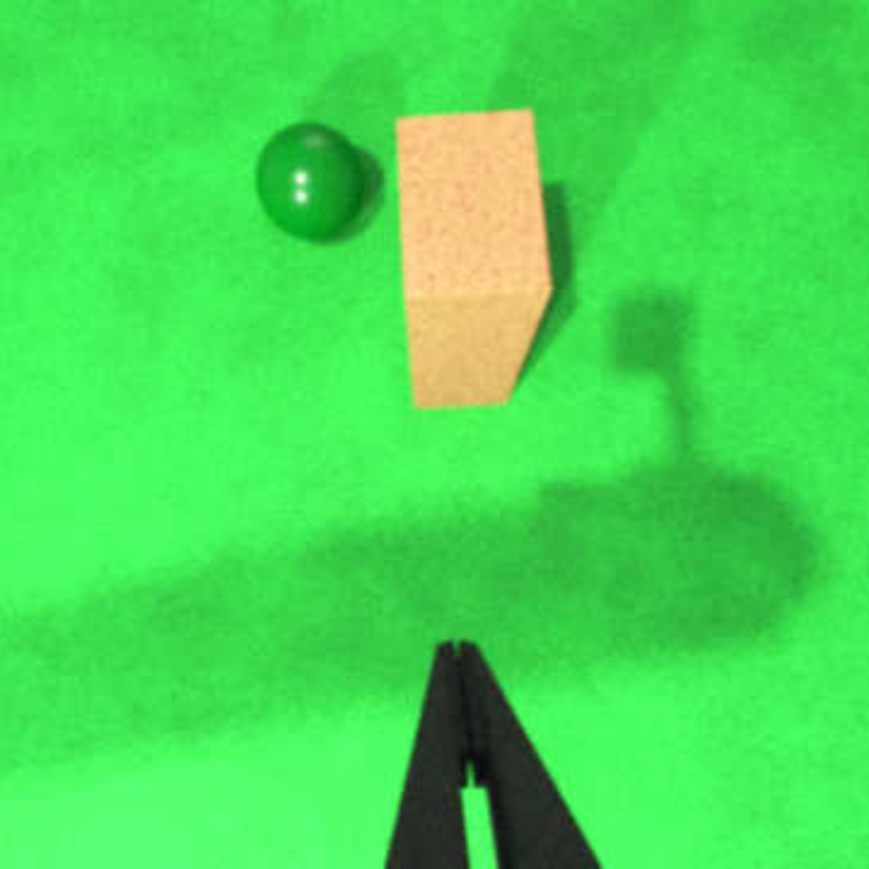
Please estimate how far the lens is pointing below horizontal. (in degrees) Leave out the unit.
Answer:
76
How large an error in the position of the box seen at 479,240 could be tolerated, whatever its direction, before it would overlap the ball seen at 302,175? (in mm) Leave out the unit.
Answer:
45
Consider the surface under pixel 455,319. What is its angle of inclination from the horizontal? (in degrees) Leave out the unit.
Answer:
90
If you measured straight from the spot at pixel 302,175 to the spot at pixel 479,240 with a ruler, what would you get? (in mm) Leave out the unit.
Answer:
153
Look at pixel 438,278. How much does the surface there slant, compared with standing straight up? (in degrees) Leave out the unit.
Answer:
90
